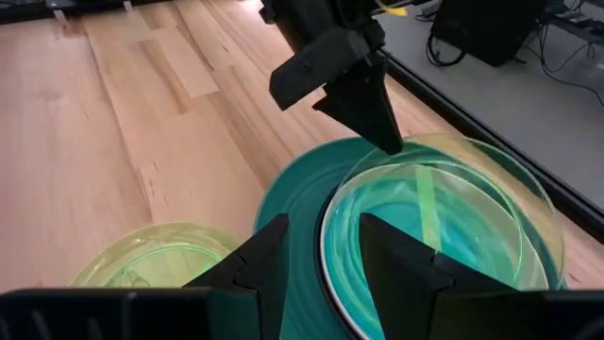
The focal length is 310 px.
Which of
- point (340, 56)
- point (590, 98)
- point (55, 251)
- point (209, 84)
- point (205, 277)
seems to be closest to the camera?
point (205, 277)

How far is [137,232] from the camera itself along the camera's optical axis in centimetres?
28.4

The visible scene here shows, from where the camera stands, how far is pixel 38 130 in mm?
354

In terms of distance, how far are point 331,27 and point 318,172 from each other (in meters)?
0.142

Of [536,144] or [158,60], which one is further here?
[536,144]

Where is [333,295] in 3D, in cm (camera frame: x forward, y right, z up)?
(22.6, 2.5, -9.1)

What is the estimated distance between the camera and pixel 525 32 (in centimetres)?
198.0

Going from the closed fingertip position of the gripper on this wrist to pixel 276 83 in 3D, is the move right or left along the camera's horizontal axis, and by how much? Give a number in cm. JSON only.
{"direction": "left", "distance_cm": 2.4}

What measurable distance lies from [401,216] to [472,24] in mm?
2292

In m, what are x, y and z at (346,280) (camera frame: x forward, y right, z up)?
(0.239, 0.037, -0.085)

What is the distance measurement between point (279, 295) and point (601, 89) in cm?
286.0

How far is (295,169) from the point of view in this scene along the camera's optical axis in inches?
11.95

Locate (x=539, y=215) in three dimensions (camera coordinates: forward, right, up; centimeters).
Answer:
(33.9, 26.9, -5.0)

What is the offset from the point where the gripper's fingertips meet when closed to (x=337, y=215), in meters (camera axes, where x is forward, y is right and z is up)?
(0.166, 0.024, -0.021)

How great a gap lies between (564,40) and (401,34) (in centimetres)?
132.1

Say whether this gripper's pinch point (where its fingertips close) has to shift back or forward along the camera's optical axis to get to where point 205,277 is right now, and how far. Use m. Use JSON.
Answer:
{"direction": "back", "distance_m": 0.046}

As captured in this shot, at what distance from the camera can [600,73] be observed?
2.157m

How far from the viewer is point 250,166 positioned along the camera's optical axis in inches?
13.70

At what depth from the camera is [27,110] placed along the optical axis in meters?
0.374

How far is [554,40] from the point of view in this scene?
7.849 feet

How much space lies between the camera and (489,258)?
0.280 m

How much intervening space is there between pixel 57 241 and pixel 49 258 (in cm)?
1.6

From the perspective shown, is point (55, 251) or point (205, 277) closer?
point (205, 277)

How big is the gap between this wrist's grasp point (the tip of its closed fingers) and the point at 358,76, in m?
0.144

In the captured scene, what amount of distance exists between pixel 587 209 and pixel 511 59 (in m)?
2.398

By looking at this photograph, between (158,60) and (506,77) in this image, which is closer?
(158,60)

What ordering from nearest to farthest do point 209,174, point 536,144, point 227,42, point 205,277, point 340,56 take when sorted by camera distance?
point 205,277, point 340,56, point 209,174, point 227,42, point 536,144
